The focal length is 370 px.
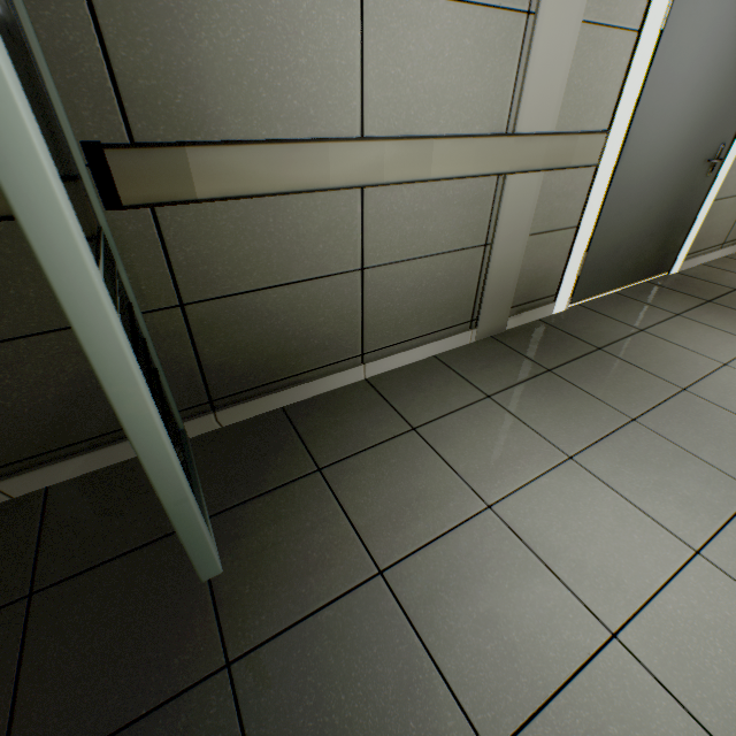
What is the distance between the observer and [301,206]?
1.49 meters

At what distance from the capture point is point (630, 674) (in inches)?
39.9

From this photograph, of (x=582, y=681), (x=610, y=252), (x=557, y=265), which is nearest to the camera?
(x=582, y=681)

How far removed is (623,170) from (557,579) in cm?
254

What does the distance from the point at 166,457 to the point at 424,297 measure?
5.13ft

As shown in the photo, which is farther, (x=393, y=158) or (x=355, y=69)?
(x=393, y=158)

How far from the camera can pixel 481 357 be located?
233cm

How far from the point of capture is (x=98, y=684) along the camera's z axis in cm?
99

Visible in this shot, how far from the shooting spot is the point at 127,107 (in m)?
1.09

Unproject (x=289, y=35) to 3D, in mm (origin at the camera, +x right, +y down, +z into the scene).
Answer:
(-256, -1084, 1198)

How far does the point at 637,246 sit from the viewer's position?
2.98 metres

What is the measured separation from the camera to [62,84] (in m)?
1.00

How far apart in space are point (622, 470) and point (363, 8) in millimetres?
2044

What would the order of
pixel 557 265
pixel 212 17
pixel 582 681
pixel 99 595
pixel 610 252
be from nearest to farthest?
1. pixel 582 681
2. pixel 212 17
3. pixel 99 595
4. pixel 557 265
5. pixel 610 252

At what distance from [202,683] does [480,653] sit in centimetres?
77

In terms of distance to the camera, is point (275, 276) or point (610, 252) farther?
point (610, 252)

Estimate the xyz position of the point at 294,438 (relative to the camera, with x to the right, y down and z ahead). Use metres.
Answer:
(-0.35, 0.33, 1.74)

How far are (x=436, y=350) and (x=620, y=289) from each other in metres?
2.08

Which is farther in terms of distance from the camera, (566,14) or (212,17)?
(566,14)

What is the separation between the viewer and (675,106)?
2.35 meters

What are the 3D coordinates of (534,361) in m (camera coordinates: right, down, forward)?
(1.03, -0.04, 2.29)

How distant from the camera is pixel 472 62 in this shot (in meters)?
1.55

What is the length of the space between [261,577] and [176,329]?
0.98 metres
